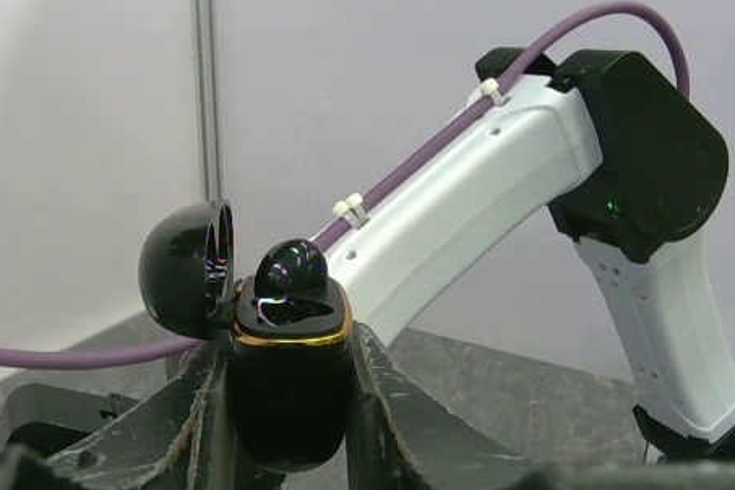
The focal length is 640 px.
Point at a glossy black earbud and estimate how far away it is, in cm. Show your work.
Pixel: (294, 275)
Edges: (258, 268), (326, 268)
Size in pixels = 326 − 258 = 68 px
Actual size ≈ 1.5 cm
Depth = focal length × actual size / size in pixels = 640 × 1.5 / 68 = 14.1 cm
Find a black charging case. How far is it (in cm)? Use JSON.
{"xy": [289, 396], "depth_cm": 12.2}
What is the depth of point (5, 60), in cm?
76.5
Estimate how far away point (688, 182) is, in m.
0.33
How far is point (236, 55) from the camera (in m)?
1.02
